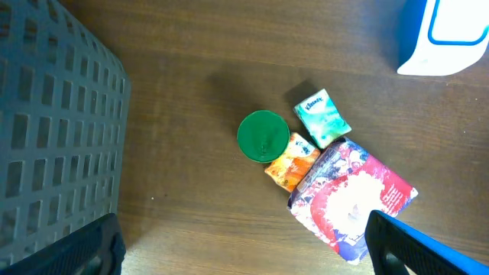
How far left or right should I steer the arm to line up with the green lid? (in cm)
2.3 cm right

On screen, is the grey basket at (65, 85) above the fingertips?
yes

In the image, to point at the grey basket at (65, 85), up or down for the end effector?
up

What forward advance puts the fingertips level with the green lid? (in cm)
20.9 cm

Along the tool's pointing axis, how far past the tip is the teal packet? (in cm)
27.1 cm

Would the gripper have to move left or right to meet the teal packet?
right

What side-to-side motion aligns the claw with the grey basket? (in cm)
17.6 cm left

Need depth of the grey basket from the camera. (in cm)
24.0 cm

